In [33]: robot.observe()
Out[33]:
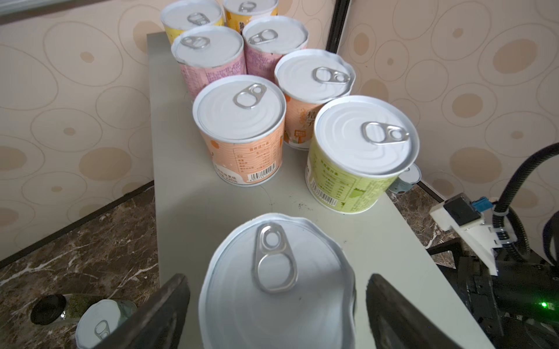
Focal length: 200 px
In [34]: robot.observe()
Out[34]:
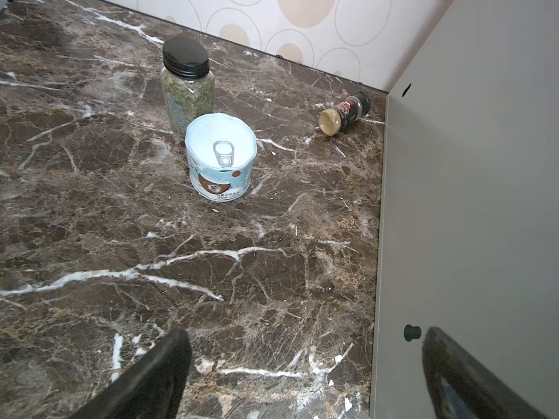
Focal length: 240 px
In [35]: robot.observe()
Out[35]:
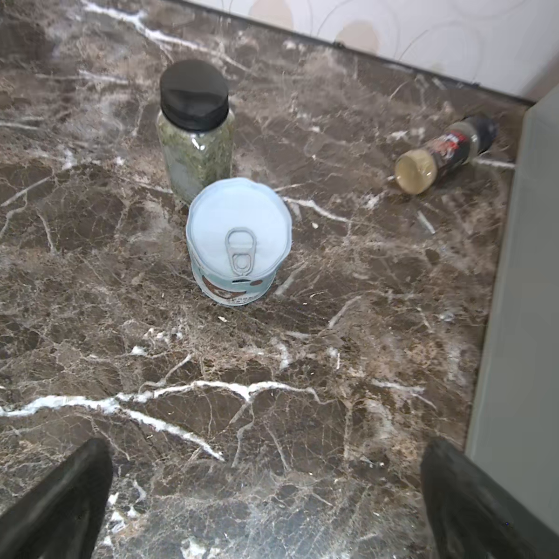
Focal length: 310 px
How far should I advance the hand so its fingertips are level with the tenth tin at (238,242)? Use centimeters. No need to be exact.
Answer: 14 cm
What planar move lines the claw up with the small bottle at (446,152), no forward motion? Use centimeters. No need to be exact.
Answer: right by 18 cm, up by 5 cm
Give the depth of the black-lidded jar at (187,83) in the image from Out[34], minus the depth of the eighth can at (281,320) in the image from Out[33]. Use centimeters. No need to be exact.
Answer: 16 cm
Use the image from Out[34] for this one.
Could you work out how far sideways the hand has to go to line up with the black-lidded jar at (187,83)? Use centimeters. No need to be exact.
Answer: left by 12 cm
